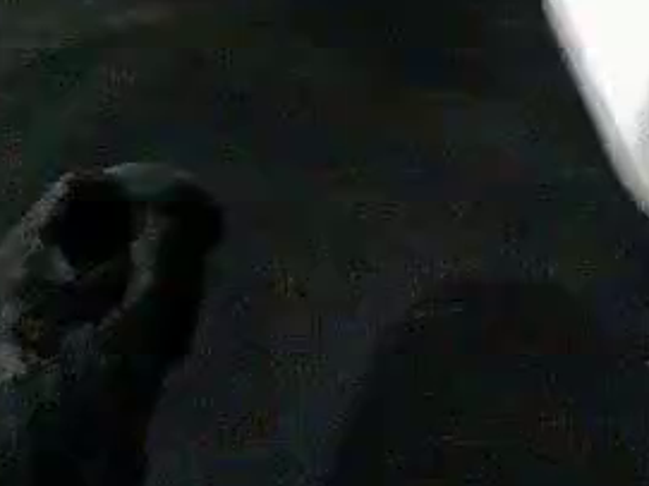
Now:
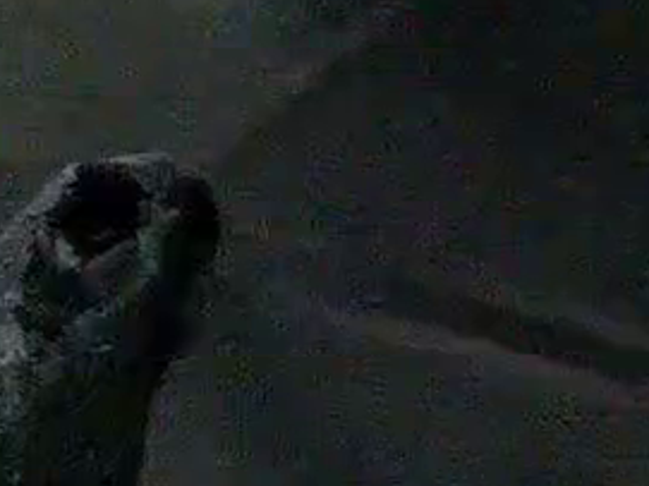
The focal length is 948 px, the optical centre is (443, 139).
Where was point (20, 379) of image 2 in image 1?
on the gripper
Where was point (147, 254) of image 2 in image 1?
on the gripper
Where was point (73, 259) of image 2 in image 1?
on the gripper
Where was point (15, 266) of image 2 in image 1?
on the gripper
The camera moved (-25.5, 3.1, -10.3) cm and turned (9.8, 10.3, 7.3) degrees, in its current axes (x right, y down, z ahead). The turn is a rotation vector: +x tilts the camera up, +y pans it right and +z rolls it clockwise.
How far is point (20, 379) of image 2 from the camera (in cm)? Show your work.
Match in image 1: it moves with the camera, so can't triangulate
Estimated depth ≈ 6.7 cm
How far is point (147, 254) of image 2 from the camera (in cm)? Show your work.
Match in image 1: it moves with the camera, so can't triangulate
Estimated depth ≈ 8.2 cm
